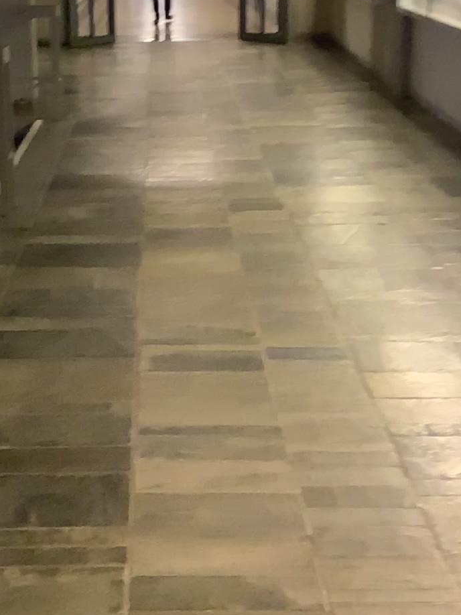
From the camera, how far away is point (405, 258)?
491 centimetres

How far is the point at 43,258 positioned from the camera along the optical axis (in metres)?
4.88

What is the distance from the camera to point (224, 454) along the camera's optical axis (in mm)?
3186

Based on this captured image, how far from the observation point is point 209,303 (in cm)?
435

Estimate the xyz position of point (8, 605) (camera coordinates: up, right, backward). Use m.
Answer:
(-0.67, -0.50, -2.49)

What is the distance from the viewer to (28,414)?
3414 mm

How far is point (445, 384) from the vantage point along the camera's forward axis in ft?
12.0

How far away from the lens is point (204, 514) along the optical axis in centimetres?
288

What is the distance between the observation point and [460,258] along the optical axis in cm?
494

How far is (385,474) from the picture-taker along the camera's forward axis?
3.10 m

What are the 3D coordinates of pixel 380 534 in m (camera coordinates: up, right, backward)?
(-0.56, 0.37, -2.81)
